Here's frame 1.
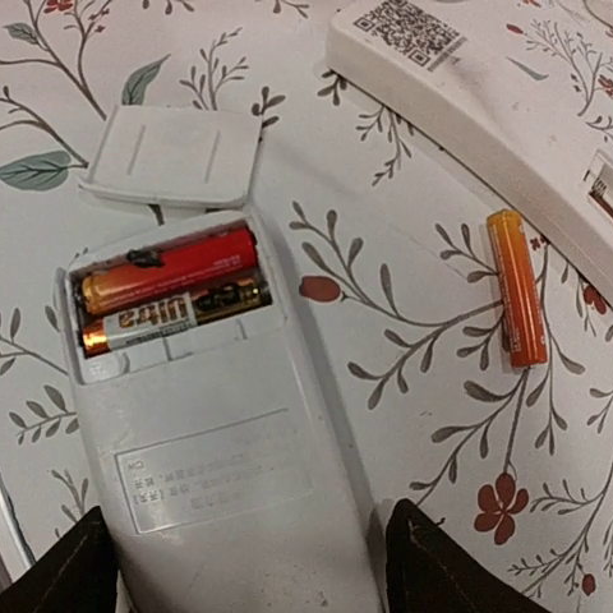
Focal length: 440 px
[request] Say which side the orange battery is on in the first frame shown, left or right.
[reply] right
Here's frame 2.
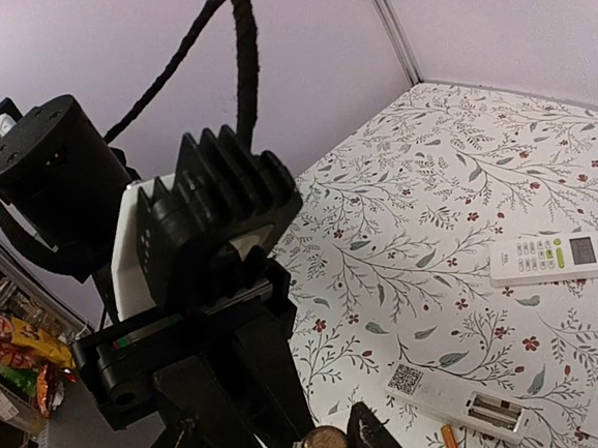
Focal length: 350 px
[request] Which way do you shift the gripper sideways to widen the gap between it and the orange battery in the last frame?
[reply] left
